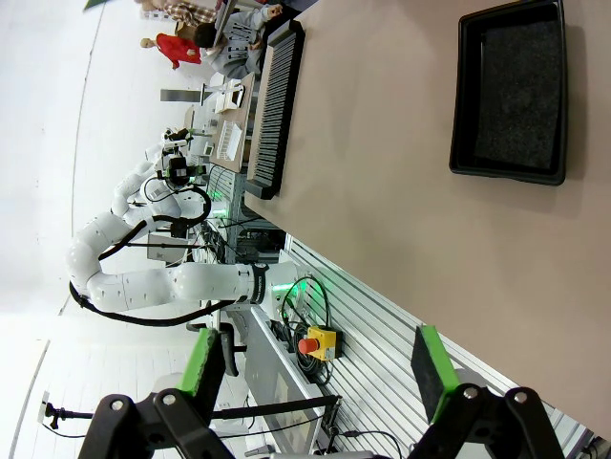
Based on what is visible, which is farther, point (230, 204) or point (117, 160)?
point (117, 160)

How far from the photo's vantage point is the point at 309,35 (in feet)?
2.481

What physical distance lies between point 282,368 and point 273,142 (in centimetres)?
69.4

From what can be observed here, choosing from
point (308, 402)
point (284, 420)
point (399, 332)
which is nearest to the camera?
point (399, 332)

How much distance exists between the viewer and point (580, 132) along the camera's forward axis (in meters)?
0.226

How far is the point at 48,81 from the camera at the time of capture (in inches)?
134.60

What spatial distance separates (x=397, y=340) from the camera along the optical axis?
25.90 inches

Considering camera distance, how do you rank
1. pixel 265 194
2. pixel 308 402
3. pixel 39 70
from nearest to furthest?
pixel 308 402 < pixel 265 194 < pixel 39 70

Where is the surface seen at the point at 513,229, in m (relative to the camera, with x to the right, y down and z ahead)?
(0.204, -0.007, 0.298)

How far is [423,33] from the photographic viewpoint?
1.346ft

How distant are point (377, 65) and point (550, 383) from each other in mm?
510

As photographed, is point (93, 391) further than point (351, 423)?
Yes

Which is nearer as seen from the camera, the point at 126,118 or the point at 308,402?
the point at 308,402

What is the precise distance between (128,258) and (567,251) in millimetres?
5085

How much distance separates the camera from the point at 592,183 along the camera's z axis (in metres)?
0.219

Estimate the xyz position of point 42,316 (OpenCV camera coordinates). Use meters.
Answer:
(-3.656, 1.103, 3.649)

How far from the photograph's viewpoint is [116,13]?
3.498 m

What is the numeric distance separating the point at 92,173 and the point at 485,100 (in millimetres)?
5225

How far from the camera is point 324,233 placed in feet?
2.156

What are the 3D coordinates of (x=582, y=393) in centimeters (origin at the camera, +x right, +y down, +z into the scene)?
(24.0, 13.7, 20.6)

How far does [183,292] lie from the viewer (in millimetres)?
930

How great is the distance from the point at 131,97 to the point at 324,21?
4.513 metres

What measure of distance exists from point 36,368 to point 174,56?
14.031 ft
